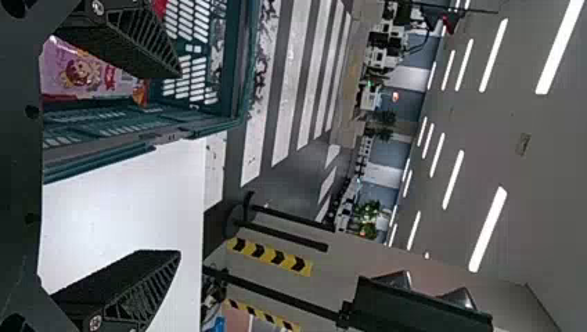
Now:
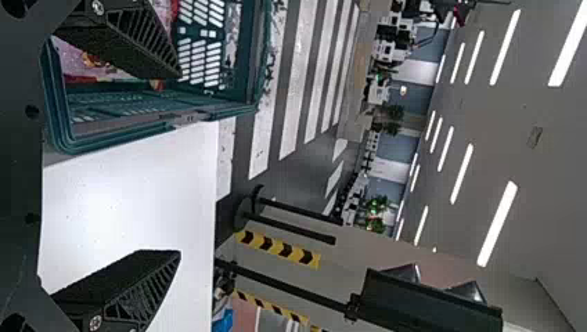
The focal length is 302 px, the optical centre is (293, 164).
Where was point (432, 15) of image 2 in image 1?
[423, 23]
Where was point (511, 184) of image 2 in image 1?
[501, 190]
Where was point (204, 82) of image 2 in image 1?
[189, 96]
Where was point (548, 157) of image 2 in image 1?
[536, 163]
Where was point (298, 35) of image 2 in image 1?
[290, 43]
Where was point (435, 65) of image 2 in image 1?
[426, 72]
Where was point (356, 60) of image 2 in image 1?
[348, 67]
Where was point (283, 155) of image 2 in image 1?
[275, 161]
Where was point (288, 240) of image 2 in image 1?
[280, 247]
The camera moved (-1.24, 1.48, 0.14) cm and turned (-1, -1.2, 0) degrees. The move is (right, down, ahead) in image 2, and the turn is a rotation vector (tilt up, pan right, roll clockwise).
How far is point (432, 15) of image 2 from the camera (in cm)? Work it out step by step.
Same point in image 1: (423, 23)
Lens distortion: small
Without the rotation = (423, 23) rotated by (1, 1.2, 0) degrees = (432, 15)
Disparity in x = 432 - 432 = 0 px, too small to triangulate
Estimated depth ≈ 1022.2 cm
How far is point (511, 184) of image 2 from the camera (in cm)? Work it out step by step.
Same point in image 1: (501, 190)
Lens distortion: small
Without the rotation = (501, 190) rotated by (1, 1.2, 0) degrees = (510, 185)
Disparity in x = 510 - 511 = -1 px, too small to triangulate
Estimated depth ≈ 366.1 cm
